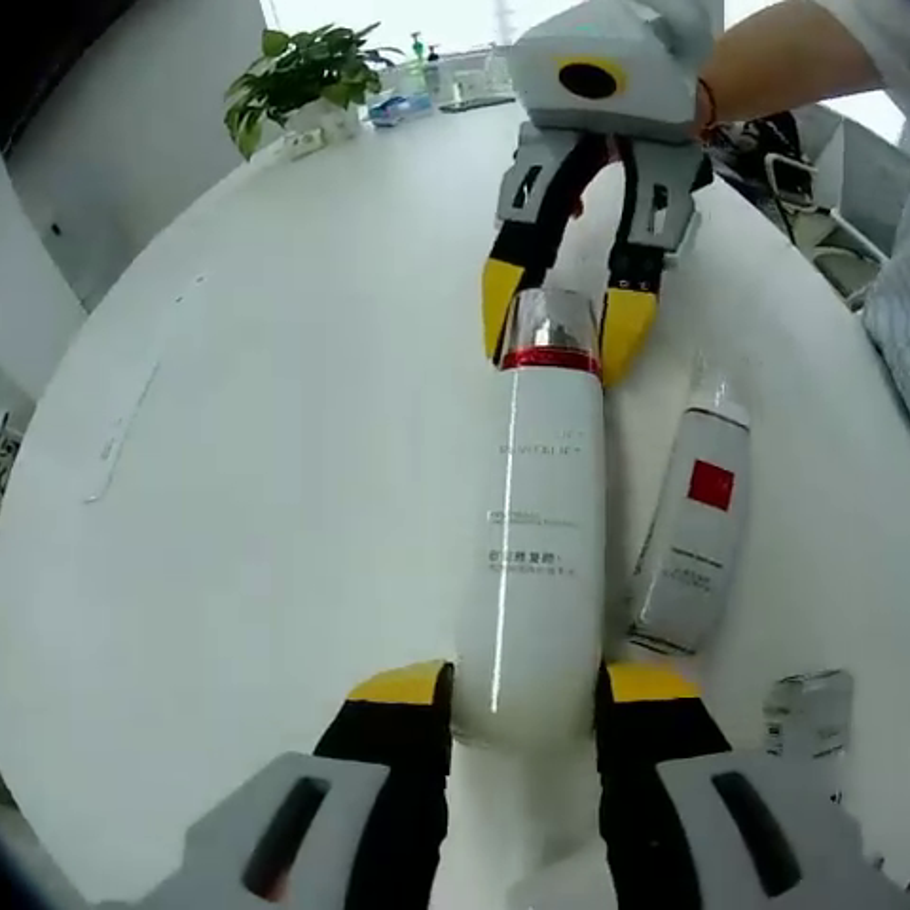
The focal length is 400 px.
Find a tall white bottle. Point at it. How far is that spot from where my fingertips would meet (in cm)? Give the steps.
Where the fingertips would meet: pixel (507, 634), depth ~ 12.4 cm
Tall white bottle: pixel (531, 617), depth ~ 9.6 cm
Forward = object depth - fingertip depth = 9.6 - 12.4 = -2.8 cm
Right of the fingertips ~ 0.7 cm
Down from the fingertips ~ -1.6 cm
Total distance = sqrt(forward**2 + right**2 + down**2) = sqrt((-2.8)**2 + 0.7**2 + (-1.6)**2) = 3.3 cm
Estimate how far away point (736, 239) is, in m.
0.241
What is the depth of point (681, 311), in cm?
20.0
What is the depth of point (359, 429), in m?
0.180
